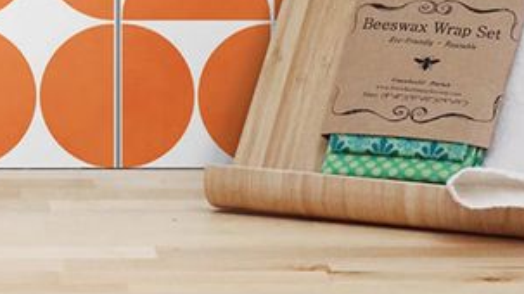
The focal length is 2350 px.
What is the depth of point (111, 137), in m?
1.617
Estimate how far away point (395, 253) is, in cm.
141.6
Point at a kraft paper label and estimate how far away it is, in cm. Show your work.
Location: (426, 64)
Edge pixels: (329, 104), (523, 23)
Size in the image = sqrt((523 - 329)^2 + (104 - 23)^2) = 210 px
Real size: about 13.5 cm
Depth = focal length * real size / size in the image = 2350 * 13.5 / 210 = 151.1 cm
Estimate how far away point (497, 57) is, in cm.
149.9
